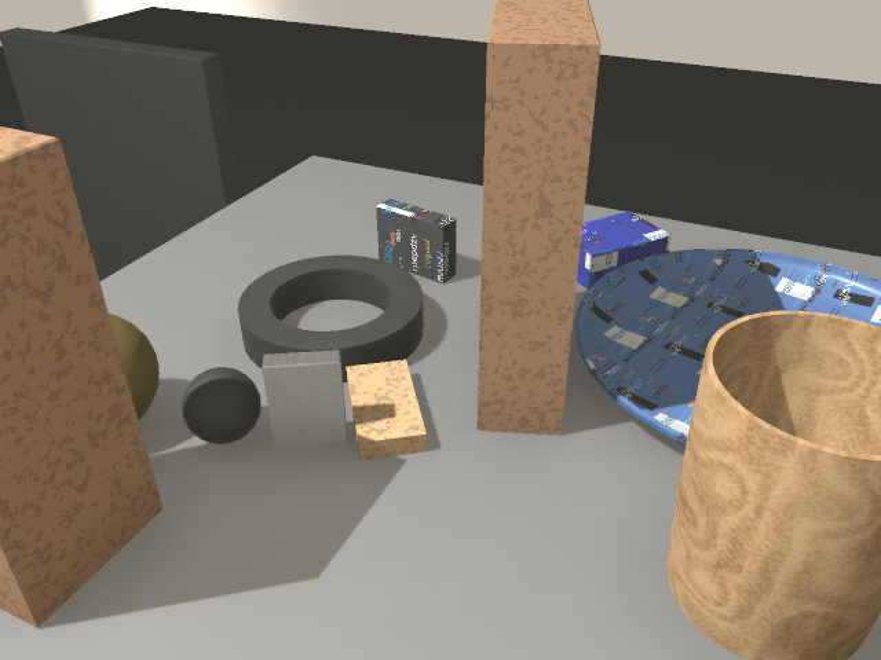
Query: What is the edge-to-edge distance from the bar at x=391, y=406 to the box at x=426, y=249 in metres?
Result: 0.11
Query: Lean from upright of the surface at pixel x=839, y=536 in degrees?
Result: 1
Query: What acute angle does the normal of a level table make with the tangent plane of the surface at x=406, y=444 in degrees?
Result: 1
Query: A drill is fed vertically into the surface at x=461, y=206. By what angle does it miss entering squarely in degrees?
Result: 0
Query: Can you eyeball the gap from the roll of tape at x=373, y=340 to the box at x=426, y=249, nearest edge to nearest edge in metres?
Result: 0.03
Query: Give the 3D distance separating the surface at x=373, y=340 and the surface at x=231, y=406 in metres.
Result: 0.09
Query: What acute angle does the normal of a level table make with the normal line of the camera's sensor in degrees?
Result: 57
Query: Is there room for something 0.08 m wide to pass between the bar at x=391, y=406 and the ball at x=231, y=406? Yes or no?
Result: No
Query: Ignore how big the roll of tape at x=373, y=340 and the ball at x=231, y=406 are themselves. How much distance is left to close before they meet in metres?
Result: 0.03
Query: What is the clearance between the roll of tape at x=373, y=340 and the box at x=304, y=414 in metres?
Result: 0.04
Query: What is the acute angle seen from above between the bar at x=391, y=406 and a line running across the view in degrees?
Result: 79
